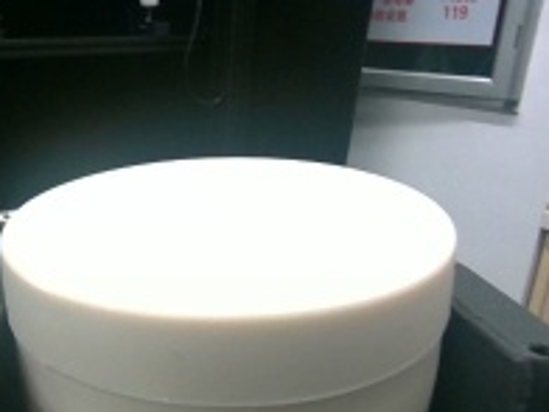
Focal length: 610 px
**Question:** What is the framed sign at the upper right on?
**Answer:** The framed sign is on the pale wall.

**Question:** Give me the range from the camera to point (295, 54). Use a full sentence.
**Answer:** The scene depth at point (295, 54) is 1.48 m.

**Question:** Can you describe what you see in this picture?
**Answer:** A large round white container with a flat lid fills the foreground, with dark surfaces behind it and part of a framed sign on a pale wall at the upper right.

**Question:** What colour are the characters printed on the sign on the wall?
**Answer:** Red

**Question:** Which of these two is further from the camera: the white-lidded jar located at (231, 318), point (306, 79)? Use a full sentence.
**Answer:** Between the white-lidded jar located at (231, 318) and point (306, 79), the more distant from the lens is point (306, 79).

